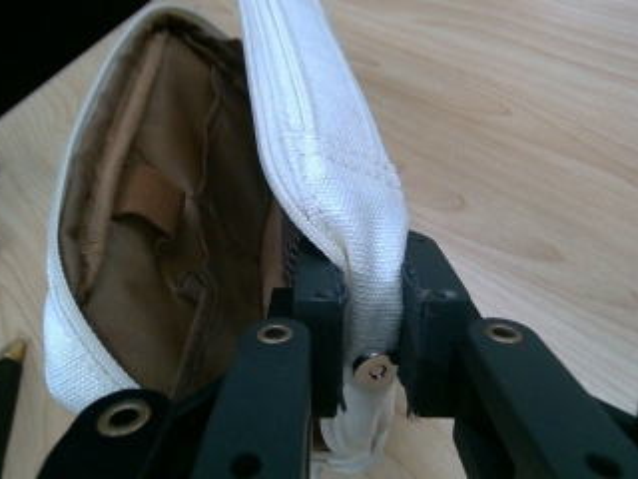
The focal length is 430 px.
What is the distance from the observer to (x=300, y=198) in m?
0.090

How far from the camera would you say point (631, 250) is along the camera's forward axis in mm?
178

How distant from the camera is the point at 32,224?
1.050ft

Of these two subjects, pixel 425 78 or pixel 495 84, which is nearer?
pixel 495 84

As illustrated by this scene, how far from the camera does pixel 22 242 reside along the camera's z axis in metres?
0.313

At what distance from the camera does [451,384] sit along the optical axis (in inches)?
3.08

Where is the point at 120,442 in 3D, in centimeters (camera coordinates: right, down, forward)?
(-2.4, 2.5, 5.3)

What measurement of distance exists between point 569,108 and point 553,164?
0.038 m

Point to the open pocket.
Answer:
[154, 248]

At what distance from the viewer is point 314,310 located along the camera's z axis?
0.253ft

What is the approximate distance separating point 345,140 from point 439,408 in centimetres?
5.9

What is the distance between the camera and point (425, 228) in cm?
21.4

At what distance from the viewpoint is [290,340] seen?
71 mm

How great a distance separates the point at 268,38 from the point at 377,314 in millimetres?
80

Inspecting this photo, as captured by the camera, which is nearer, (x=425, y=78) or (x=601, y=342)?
(x=601, y=342)

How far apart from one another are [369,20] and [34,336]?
0.308 m

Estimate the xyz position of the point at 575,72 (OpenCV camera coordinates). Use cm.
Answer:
(14.1, -9.2, 23.5)
